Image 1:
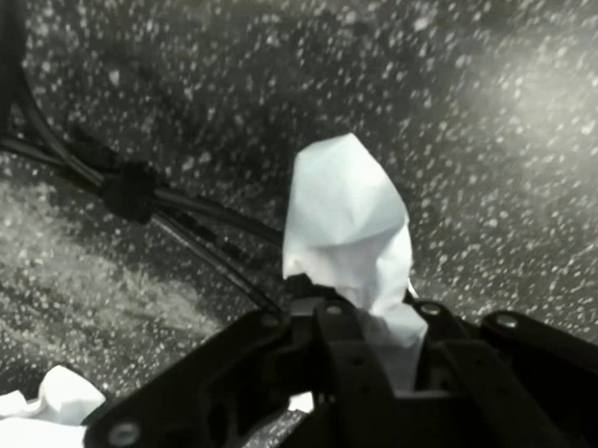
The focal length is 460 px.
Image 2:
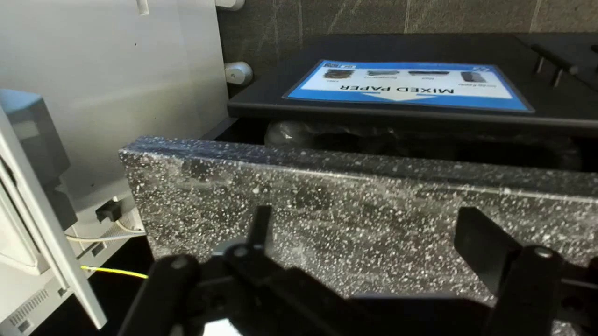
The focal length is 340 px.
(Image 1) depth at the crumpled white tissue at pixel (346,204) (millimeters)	132
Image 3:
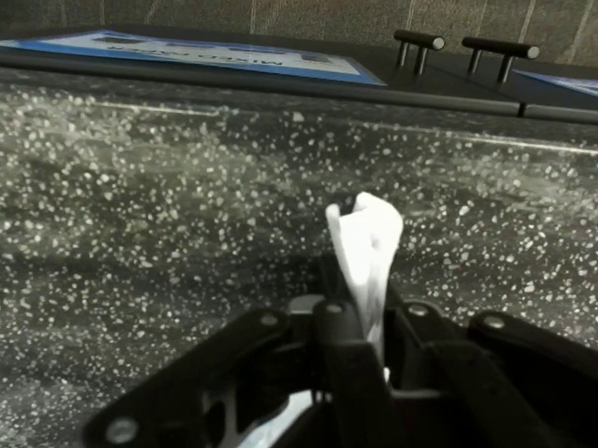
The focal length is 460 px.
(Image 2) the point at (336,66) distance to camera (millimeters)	602
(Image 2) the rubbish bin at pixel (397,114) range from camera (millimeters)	397
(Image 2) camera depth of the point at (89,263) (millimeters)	643
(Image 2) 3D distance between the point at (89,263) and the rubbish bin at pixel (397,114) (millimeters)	614
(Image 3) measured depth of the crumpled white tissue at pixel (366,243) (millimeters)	143
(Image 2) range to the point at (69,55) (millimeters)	600
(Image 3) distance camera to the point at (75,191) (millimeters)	153
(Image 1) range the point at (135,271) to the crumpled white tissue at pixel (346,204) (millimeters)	100
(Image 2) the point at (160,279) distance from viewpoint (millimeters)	96
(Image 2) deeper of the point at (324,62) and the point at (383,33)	point at (383,33)
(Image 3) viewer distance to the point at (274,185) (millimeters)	154
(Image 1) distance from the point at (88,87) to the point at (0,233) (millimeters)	74
